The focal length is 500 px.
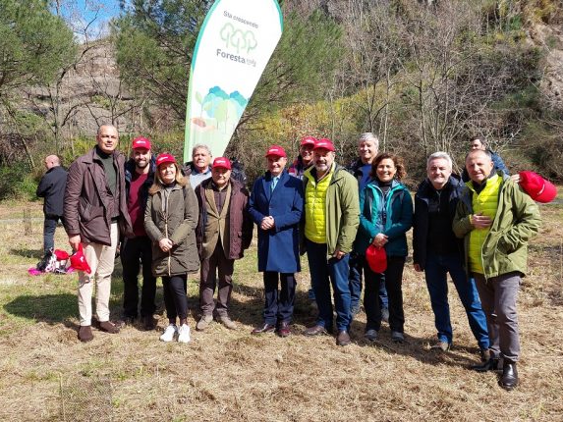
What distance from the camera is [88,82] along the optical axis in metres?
26.2

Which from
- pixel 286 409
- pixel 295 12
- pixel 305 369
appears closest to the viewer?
pixel 286 409

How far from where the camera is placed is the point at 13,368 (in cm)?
369

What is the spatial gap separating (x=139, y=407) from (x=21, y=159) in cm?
1953

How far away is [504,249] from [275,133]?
54.6ft

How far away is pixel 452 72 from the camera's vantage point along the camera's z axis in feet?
54.3

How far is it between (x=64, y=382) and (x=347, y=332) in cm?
235

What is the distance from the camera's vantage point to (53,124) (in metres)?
22.3

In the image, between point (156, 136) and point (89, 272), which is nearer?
point (89, 272)

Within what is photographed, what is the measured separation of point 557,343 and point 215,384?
118 inches

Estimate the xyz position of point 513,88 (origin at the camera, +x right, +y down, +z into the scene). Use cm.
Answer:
(882, -467, 1946)

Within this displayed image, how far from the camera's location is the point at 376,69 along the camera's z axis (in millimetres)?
19422

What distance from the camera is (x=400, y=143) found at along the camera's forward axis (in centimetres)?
1970

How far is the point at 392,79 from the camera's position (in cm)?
1922

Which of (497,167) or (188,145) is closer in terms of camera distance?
(497,167)

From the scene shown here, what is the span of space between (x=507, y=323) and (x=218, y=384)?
208 cm

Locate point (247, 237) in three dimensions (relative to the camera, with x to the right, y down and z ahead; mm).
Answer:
(-335, 252, 4782)

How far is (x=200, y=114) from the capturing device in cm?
594

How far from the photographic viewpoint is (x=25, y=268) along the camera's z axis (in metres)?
7.19

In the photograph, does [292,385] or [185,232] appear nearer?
[292,385]

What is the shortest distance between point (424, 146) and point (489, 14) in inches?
322

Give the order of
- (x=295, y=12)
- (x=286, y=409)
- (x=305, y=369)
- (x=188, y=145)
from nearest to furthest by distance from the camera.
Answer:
(x=286, y=409) → (x=305, y=369) → (x=188, y=145) → (x=295, y=12)

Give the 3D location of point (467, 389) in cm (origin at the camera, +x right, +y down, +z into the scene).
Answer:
(129, 124, 353)
